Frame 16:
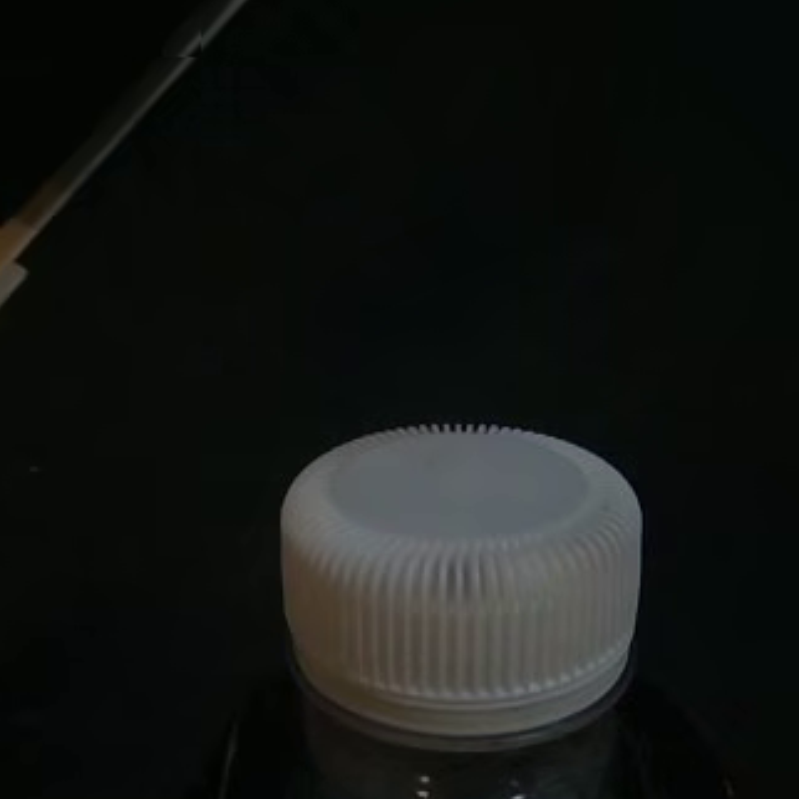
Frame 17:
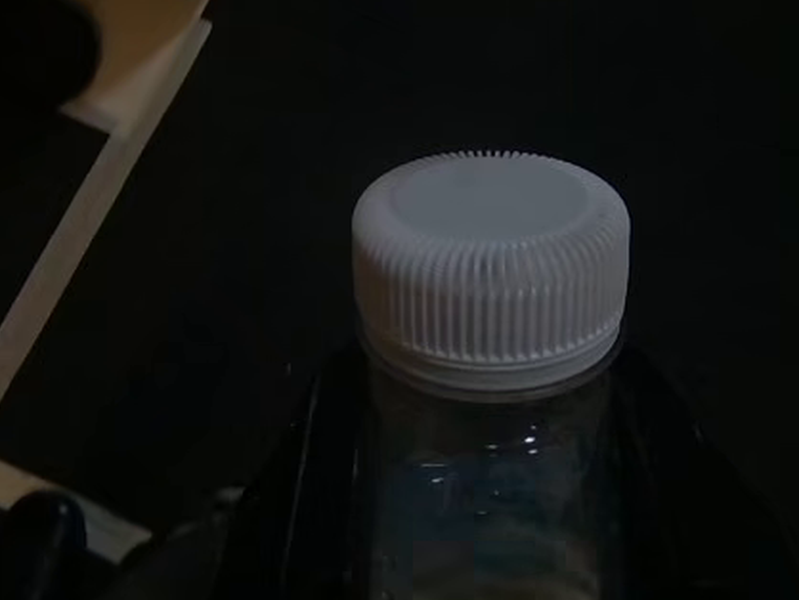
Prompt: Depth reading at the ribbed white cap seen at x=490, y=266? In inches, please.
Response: 2.6 inches

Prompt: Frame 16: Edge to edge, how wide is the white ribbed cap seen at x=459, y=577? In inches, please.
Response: 1.1 inches

